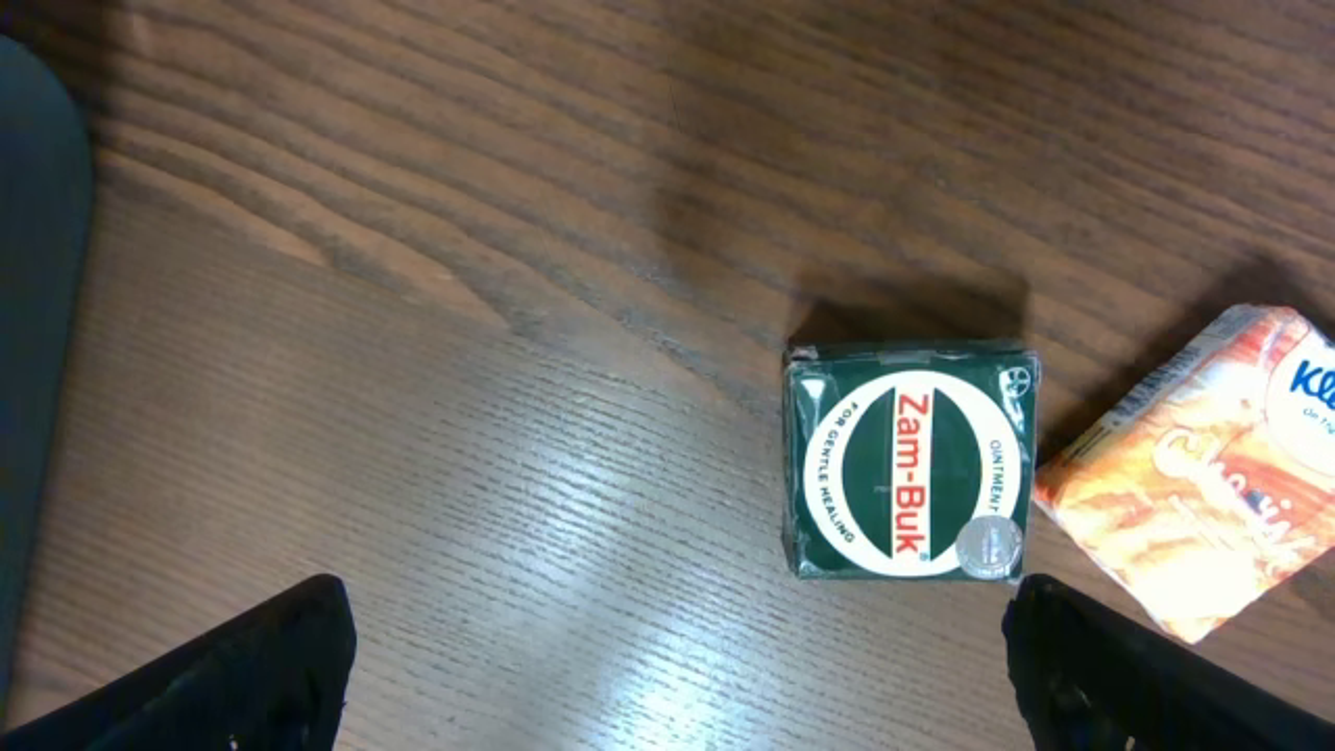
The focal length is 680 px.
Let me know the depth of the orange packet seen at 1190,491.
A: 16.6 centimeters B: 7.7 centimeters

A

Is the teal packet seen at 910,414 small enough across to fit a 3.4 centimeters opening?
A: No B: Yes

A

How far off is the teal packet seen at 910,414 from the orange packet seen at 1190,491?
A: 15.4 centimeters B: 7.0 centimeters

B

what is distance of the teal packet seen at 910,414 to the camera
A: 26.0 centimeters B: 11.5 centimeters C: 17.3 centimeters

C

